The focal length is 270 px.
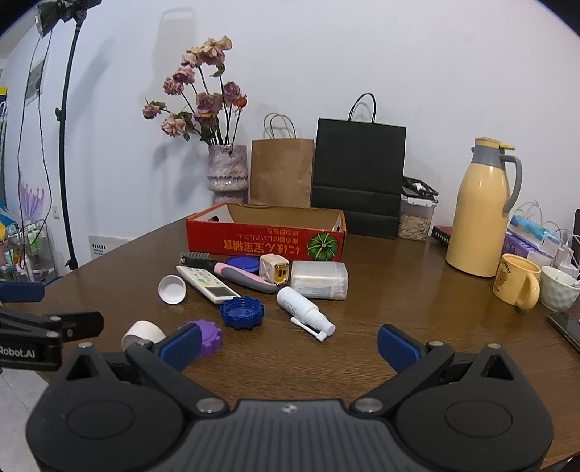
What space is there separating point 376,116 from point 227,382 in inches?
32.37

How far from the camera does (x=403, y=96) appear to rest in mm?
680

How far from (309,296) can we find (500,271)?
387 mm

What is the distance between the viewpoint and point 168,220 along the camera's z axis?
101.7 cm

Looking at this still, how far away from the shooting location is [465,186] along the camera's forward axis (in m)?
0.497

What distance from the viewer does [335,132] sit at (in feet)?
2.242

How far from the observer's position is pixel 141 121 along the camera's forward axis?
883mm

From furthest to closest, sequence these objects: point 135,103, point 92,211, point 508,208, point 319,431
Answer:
point 92,211, point 135,103, point 508,208, point 319,431

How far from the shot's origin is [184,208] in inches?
38.75

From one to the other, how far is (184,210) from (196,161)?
20.2 centimetres

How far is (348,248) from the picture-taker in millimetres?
630

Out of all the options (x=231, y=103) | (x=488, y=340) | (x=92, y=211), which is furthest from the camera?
(x=92, y=211)

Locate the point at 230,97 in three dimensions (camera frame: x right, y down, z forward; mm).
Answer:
(-164, -445, 619)

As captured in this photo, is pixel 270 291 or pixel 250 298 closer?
pixel 250 298

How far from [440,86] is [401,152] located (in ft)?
1.059

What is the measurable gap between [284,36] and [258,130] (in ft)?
1.194

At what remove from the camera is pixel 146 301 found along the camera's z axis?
0.362 meters

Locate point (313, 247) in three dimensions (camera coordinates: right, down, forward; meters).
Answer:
(0.043, -0.028, 0.515)

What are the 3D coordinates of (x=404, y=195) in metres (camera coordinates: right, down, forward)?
(0.316, -0.188, 0.695)

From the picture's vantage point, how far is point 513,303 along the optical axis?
0.379 meters

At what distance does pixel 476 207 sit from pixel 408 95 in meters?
0.458

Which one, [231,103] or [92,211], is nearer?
[231,103]
